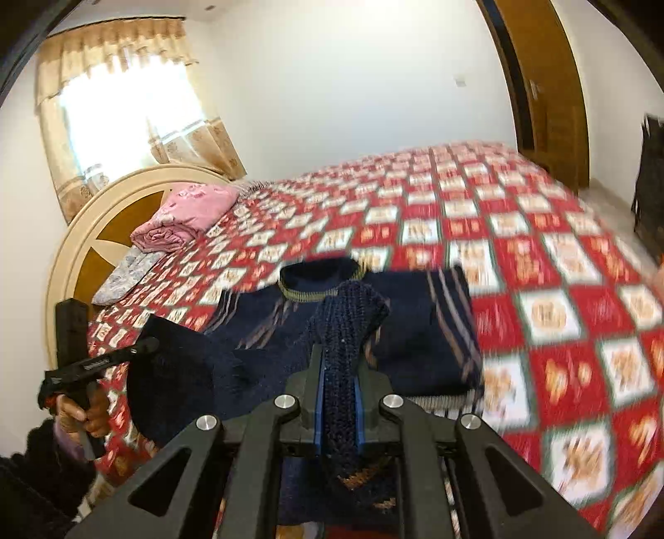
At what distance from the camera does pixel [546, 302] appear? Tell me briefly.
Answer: Somewhere near 24.8 cm.
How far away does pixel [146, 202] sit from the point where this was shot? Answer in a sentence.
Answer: It's about 118.2 cm away.
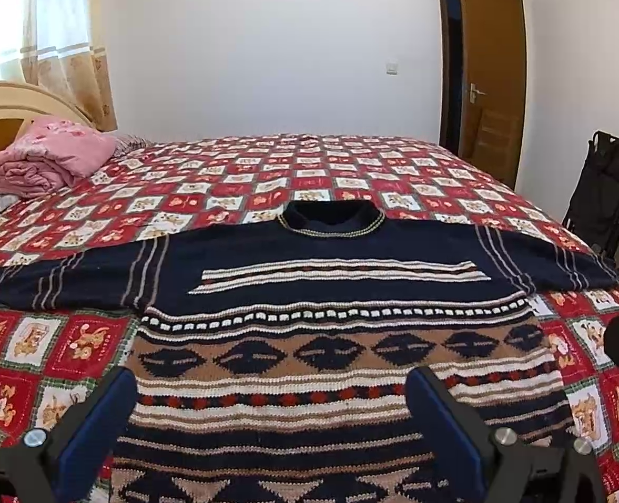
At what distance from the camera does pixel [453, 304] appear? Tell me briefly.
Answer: Somewhere near 35.1 cm.
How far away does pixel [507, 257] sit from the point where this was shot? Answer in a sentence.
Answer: It's about 45.1 cm away.
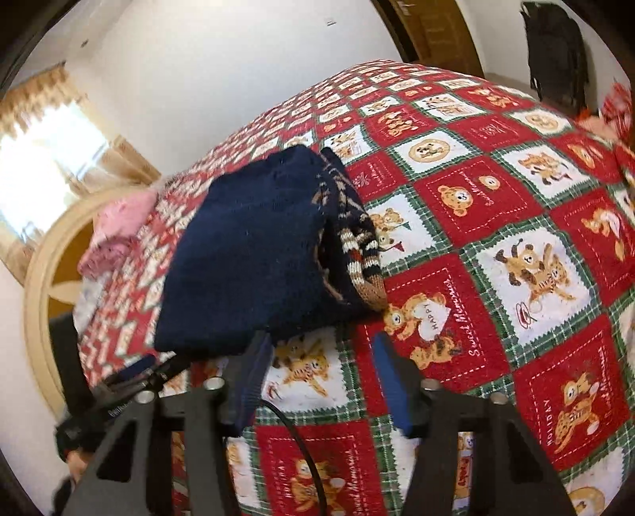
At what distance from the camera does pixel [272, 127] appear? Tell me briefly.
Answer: Somewhere near 71.5 cm.
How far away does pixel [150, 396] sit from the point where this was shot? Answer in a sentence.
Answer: It's about 6.0 cm away.
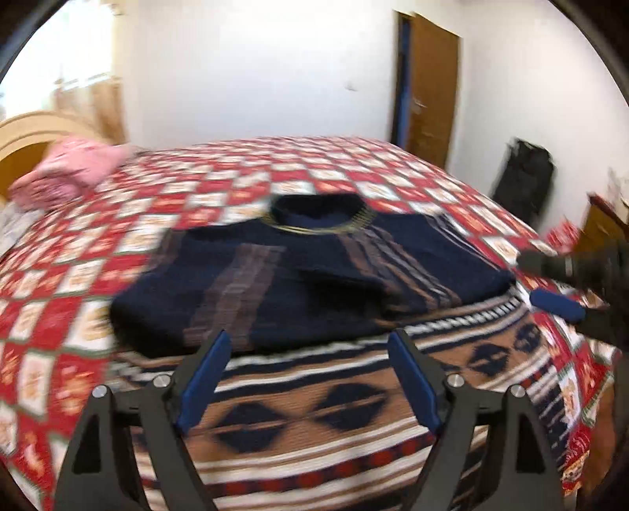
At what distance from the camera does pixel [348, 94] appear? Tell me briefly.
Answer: Somewhere near 180.2 cm.
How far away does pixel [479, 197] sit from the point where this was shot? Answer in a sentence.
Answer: It's about 60.0 cm away.
